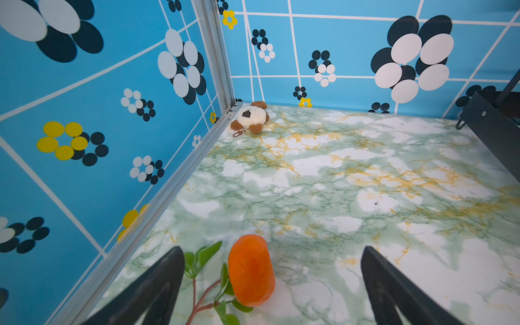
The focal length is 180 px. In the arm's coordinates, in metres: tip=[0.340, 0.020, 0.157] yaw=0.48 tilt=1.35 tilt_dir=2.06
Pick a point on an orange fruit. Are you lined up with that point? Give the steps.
Orange fruit: at (250, 269)
Going straight down, the gripper lands at: (276, 323)
Error right in the image: about -0.023 m
Error up in the image: about 0.029 m
Image right, in the arm's axes = (cos(yaw), sin(yaw)) = (cos(0.48), sin(0.48)) = (0.887, 0.462)
Image up, in the arm's axes = (-sin(yaw), cos(yaw)) = (-0.462, 0.887)
Move = error right * image right + error up * image up = -0.023 * (0.887, 0.462) + 0.029 * (-0.462, 0.887) = (-0.034, 0.015) m
Target = tip + move = (0.340, 0.020) + (-0.034, 0.015) = (0.306, 0.035) m
Length of the move = sqrt((-0.034)^2 + 0.015^2) = 0.037 m
Lined up (within 0.02 m)? 0.037 >= 0.02, so no
